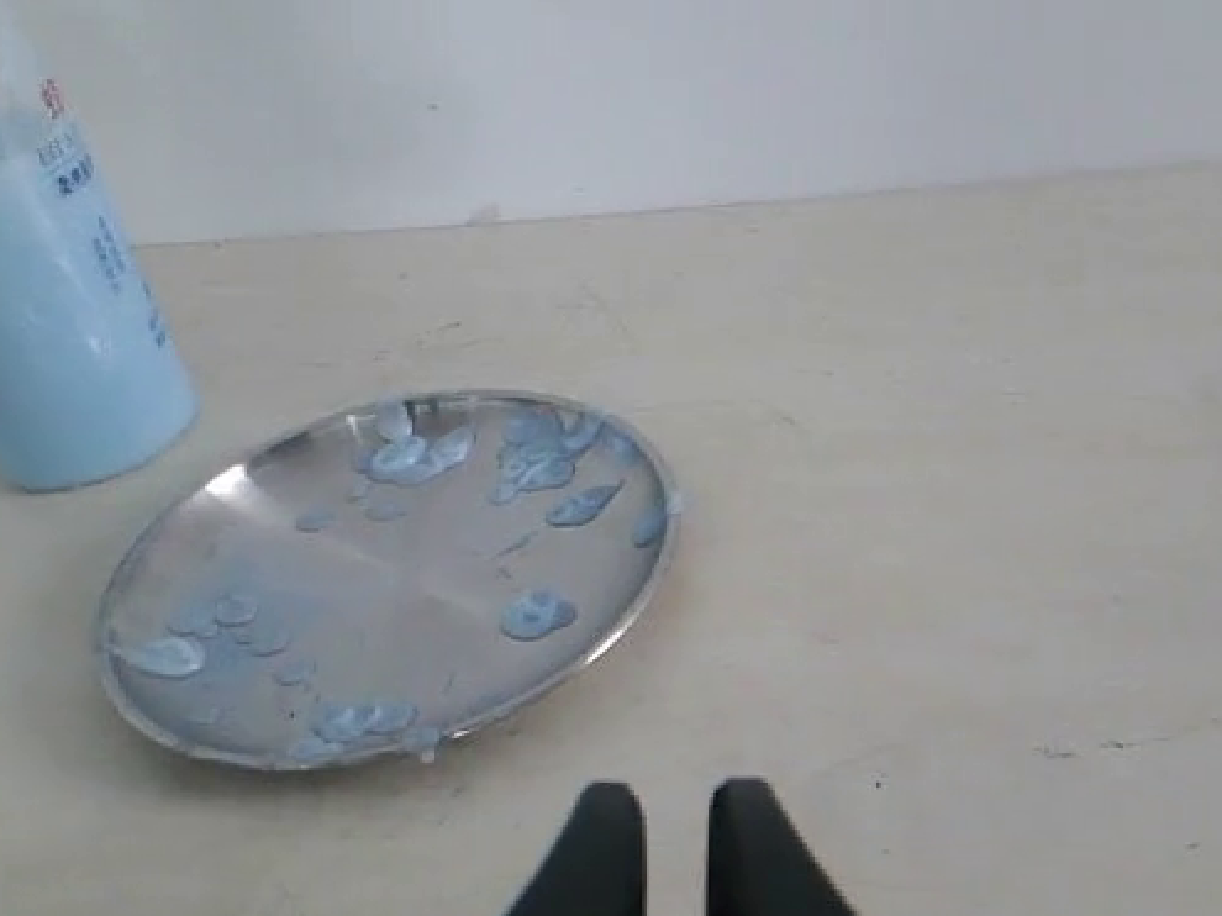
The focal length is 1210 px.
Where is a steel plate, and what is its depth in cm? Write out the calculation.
Location: (391, 574)
Edges: (132, 724), (641, 436)
Apparent span = √((641 − 132)² + (724 − 436)²) = 585 px
Physical span ≈ 19.7 cm
Depth = focal length × physical span ÷ apparent span = 1210 × 19.7 ÷ 585 = 40.7 cm
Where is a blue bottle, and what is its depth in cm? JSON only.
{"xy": [35, 270], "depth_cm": 45.7}
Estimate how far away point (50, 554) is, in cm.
47.4
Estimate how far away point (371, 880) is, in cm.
32.8
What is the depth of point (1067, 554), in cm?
39.8
